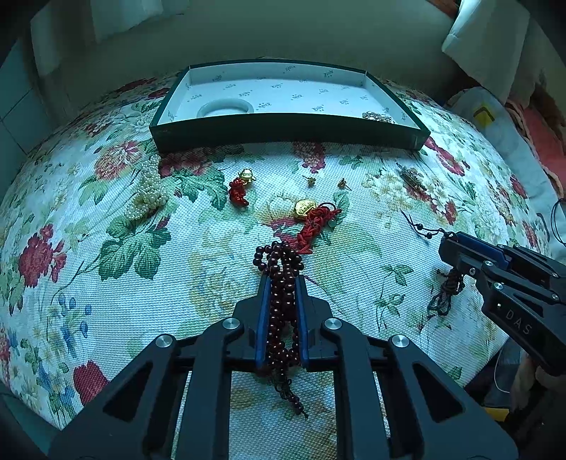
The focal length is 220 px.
1. The point at <453, 219> and the point at <285, 138>: distance? Give it in m.
0.209
2. please estimate depth for the point at <438, 345>
Give it in m.
0.122
3. How far does the point at <152, 235> lie from the point of view of this shot? Give it in m.
0.150
4. The point at <285, 138> — depth? Give it in m.
0.215
5. How far does the point at <348, 360> lie from the point of view of this shot? Give it in m.
0.058
6. Can you tell how far the point at <294, 240> is from the camera? Give it in m.
0.159
7. What distance is the point at <453, 219> from the camera at? Give it in m.
0.191
8. need distance the point at <438, 345> to the point at <152, 235>
Give it in m.
0.244
